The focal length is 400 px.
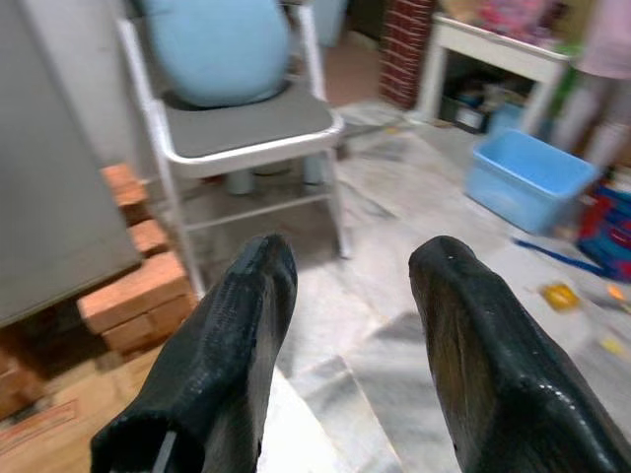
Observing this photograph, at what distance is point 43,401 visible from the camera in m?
0.855

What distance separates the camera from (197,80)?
2.870 feet

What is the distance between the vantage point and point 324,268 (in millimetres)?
1105

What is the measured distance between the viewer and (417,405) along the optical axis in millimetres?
858

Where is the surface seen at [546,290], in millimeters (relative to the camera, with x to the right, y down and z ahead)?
(624, 154, 1068)

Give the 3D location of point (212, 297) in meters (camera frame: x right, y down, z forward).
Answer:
(-0.018, 0.012, 0.072)

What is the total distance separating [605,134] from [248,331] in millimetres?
1513

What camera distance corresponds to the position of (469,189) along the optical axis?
134.6cm

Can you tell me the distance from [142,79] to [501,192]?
1.064 m

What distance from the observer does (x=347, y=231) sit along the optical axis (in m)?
1.209

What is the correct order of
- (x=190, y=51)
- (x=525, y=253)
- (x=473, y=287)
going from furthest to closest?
(x=525, y=253), (x=190, y=51), (x=473, y=287)

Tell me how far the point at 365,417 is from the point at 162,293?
0.505 m

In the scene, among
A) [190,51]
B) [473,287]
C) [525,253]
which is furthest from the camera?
[525,253]

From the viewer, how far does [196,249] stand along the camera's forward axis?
44.80 inches

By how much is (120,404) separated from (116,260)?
0.308 meters

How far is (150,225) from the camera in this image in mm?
951

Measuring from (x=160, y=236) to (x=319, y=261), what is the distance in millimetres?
427

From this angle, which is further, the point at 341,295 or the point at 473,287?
the point at 341,295

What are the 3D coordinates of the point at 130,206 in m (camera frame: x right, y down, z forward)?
(-0.467, -0.067, 1.010)

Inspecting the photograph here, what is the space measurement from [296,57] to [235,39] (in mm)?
239

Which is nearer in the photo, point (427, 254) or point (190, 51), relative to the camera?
point (427, 254)

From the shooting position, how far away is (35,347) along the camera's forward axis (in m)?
0.908

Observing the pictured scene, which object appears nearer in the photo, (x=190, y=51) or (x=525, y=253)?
(x=190, y=51)
